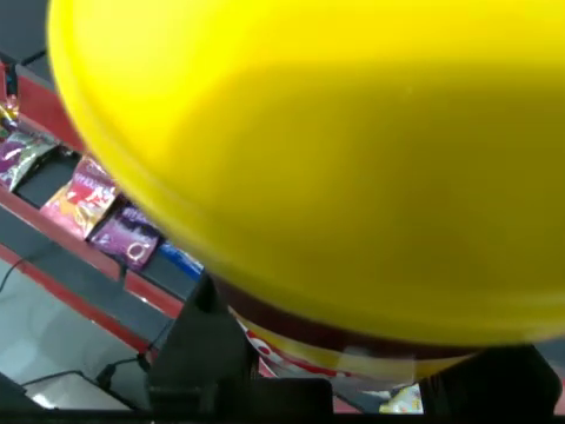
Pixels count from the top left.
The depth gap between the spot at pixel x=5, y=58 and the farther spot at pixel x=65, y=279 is 693 mm.
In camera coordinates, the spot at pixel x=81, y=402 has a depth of 949 mm.
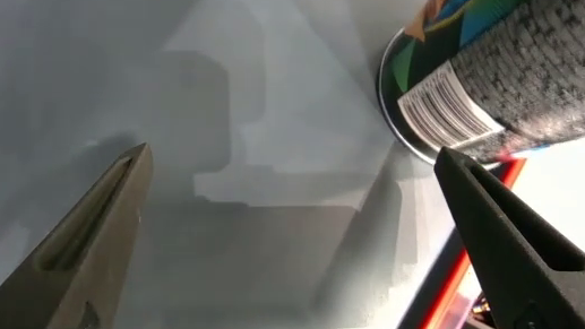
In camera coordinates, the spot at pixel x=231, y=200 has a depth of 137 mm.
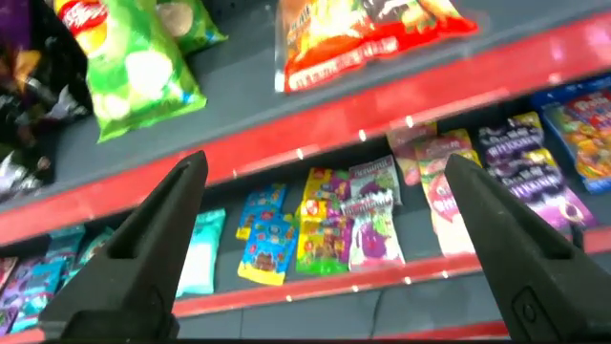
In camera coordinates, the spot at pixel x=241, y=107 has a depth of 324 mm.
